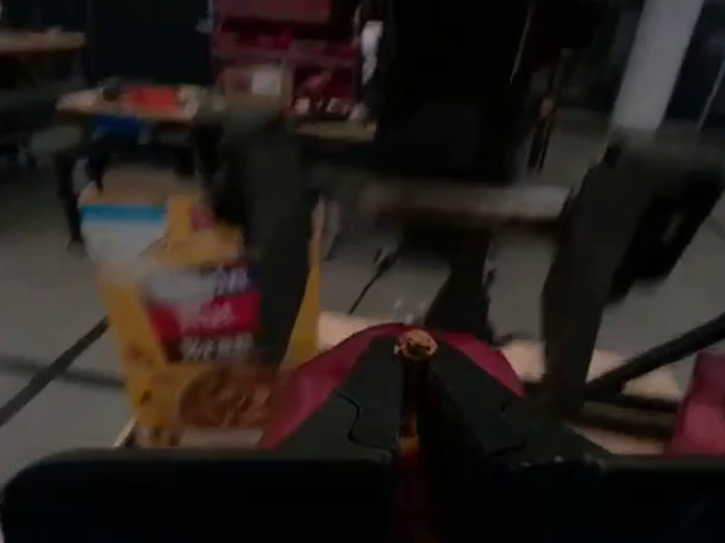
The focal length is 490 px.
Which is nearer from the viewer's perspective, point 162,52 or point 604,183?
point 604,183

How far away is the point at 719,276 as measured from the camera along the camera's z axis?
3.10 metres

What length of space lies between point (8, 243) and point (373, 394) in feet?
11.22

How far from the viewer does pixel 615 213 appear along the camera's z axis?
0.14 metres

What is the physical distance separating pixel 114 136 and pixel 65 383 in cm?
181.9

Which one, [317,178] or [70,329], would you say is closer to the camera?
[317,178]

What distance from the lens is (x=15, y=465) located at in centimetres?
153.7

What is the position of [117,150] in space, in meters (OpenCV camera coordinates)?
(-1.480, -0.733, 2.964)

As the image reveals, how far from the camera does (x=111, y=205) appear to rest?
0.40 metres

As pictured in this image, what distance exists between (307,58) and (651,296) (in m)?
2.71

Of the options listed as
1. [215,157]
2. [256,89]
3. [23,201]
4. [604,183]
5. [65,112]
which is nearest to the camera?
[604,183]

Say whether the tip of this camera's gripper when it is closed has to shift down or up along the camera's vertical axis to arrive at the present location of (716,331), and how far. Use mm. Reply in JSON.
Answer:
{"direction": "down", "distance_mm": 51}

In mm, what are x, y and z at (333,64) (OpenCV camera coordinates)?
(-202, -1438, 3393)

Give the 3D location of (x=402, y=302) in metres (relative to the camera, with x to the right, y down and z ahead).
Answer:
(0.212, 0.163, 2.576)

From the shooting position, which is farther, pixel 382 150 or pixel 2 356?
pixel 2 356

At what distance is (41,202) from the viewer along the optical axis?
331.9cm

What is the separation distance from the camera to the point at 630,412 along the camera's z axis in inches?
26.28

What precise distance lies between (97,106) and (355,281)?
1796mm

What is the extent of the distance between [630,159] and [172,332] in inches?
16.44

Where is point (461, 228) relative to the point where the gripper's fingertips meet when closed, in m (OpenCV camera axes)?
(0.023, -0.035, 0.063)

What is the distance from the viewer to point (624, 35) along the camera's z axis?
17.257ft

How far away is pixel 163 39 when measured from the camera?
12.119ft

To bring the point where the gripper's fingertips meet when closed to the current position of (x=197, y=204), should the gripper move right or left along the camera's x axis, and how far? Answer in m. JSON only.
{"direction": "left", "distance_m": 0.148}

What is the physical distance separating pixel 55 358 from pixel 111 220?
1946mm

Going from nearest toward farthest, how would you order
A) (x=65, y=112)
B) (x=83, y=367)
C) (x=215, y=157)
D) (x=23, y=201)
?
(x=215, y=157), (x=83, y=367), (x=65, y=112), (x=23, y=201)

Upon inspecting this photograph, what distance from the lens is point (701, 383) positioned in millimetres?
570

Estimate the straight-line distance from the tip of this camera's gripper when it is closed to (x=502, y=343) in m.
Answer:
0.75
